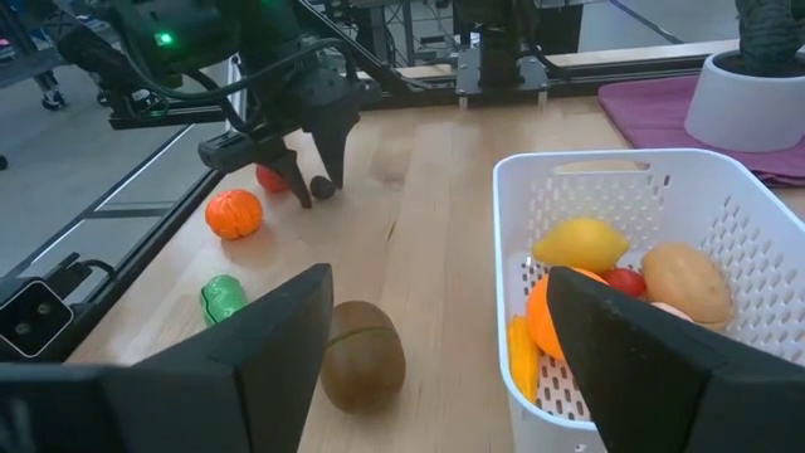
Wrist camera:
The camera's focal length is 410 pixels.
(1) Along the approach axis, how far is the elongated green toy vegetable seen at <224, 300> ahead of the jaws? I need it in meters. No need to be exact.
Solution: About 0.16 meters
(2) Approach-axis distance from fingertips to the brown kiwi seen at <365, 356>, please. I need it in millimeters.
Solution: About 91 millimeters
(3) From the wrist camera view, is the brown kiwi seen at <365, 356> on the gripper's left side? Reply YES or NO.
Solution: YES
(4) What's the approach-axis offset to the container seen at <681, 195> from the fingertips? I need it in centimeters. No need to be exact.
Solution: About 17 centimeters
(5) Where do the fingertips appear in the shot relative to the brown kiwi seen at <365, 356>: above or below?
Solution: Above
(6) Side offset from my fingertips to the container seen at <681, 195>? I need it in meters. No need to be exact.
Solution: Right 0.18 meters
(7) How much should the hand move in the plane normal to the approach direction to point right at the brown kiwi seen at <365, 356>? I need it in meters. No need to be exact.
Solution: Left 0.03 meters, down 0.09 meters
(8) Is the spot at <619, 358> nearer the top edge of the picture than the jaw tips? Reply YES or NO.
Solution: NO
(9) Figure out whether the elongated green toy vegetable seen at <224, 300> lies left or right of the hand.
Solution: Left
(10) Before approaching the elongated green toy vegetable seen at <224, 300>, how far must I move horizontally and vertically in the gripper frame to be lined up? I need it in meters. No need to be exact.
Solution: Left 0.14 meters, down 0.10 meters
